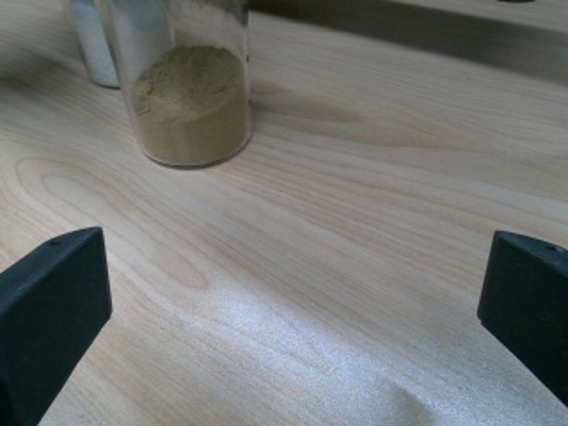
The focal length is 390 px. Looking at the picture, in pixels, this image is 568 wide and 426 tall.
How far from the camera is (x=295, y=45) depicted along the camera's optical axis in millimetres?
230

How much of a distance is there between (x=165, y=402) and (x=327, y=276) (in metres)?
0.056

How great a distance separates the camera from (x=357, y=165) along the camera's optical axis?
0.508ft

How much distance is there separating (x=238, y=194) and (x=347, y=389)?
2.98 inches

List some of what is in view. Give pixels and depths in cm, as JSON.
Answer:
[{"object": "brown-powder jar", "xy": [189, 84], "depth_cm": 13.0}]

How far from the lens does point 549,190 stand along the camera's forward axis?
5.84 inches

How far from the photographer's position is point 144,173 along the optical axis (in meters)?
0.149

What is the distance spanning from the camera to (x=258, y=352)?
0.330 ft

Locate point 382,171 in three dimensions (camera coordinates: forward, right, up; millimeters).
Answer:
(153, 38, 16)

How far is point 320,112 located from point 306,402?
0.127 metres

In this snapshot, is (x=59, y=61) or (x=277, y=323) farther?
(x=59, y=61)

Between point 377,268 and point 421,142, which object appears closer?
point 377,268

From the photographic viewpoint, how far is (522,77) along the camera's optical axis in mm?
208

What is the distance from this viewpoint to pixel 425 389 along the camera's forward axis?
97mm

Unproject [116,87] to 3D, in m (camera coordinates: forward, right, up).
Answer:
(0.195, -0.088, 0.065)

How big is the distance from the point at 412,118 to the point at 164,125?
0.111m

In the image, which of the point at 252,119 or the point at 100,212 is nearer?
the point at 100,212

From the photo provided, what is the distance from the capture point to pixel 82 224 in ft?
0.422
